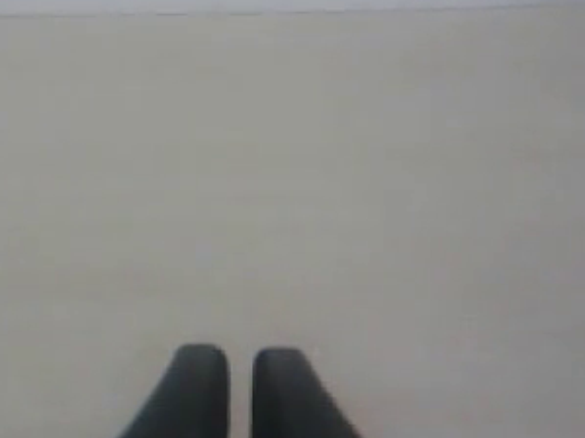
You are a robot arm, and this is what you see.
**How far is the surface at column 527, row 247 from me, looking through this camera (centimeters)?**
44.2cm.

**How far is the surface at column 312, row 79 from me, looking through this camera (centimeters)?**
57.4cm.

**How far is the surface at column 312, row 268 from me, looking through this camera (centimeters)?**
42.8cm.

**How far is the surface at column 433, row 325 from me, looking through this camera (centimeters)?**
39.9cm.

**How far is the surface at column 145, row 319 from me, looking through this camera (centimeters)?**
40.1cm.

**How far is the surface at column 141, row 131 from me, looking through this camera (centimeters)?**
52.3cm.

